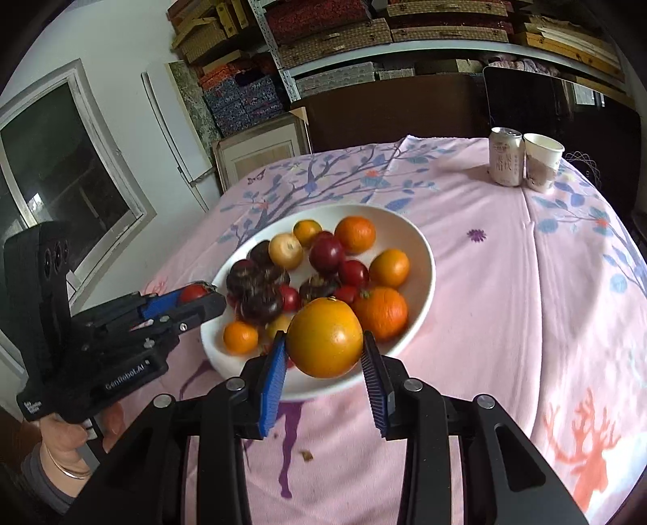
For the orange located at [324, 342], the width is 1.4 inches.
Looking at the orange located at [324, 342] and the tabletop located at [505, 282], the one further back is the tabletop.
